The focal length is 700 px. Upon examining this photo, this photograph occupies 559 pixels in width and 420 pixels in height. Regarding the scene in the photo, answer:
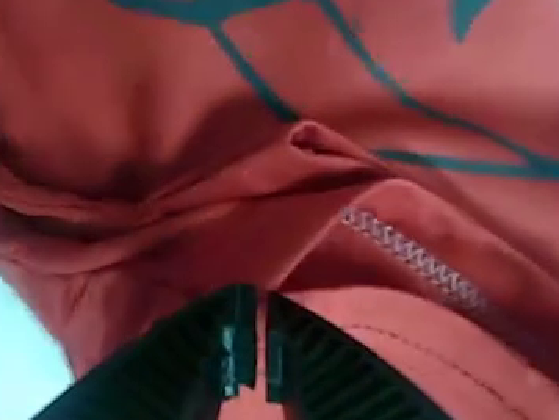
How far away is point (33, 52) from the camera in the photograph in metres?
0.136

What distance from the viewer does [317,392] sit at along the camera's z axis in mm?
103

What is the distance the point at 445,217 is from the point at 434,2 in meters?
0.042

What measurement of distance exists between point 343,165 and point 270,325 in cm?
3.5

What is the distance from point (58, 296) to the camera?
142 millimetres

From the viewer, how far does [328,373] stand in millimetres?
108

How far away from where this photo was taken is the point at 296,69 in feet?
0.460

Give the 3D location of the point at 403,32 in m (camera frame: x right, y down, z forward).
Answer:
(0.024, -0.035, 0.138)

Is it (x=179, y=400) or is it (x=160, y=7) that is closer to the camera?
(x=179, y=400)

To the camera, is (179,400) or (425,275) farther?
(425,275)

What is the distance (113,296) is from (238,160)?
3.7 cm

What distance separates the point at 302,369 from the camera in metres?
0.109

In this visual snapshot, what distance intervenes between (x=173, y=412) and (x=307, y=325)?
0.032 meters

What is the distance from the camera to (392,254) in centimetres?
14.3

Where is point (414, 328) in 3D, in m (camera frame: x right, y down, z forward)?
(0.028, 0.025, 0.147)

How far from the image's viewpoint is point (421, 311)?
0.479ft

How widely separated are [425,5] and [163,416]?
90 millimetres

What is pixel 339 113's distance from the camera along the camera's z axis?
0.142m

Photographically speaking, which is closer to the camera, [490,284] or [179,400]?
[179,400]

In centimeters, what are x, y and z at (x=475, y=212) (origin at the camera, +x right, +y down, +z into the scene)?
(4.0, 0.0, 14.4)

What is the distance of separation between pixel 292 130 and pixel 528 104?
0.049 meters
